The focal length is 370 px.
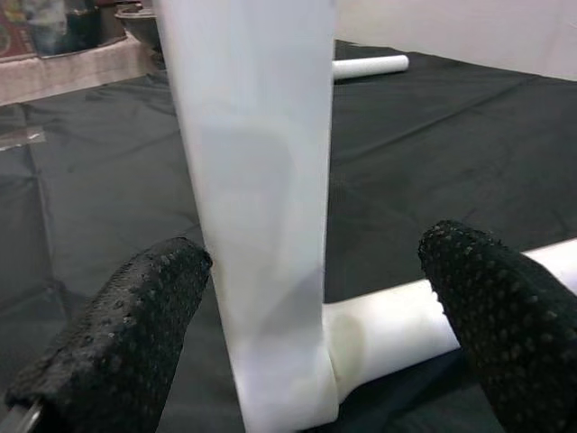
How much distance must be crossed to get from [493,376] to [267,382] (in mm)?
84

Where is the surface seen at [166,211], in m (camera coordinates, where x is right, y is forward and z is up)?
(-0.111, 0.326, 0.004)

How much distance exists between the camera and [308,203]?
0.329ft

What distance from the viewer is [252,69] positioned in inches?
3.17

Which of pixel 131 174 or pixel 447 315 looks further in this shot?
pixel 131 174

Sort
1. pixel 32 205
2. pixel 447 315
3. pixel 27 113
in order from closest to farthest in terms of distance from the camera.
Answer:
pixel 447 315, pixel 32 205, pixel 27 113

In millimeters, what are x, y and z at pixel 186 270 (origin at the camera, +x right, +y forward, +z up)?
(-25, 87, -13)

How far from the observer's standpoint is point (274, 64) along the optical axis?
0.265 ft

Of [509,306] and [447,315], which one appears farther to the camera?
[447,315]

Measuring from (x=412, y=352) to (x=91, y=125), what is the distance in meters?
0.537

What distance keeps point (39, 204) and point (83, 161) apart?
0.089 m

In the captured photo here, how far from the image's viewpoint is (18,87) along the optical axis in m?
1.054

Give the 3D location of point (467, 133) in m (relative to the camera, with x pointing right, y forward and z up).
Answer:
(0.200, 0.420, 0.094)

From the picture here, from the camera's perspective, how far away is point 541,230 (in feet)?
0.880

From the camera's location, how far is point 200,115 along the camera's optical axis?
83 millimetres

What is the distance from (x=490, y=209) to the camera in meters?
0.294

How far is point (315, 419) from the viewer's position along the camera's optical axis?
144 millimetres

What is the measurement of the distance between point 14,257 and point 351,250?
259mm

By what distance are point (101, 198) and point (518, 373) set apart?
0.368 m

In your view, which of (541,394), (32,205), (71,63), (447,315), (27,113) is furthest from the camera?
(71,63)

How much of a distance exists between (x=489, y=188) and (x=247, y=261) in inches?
11.15

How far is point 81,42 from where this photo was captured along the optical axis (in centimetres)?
111.6
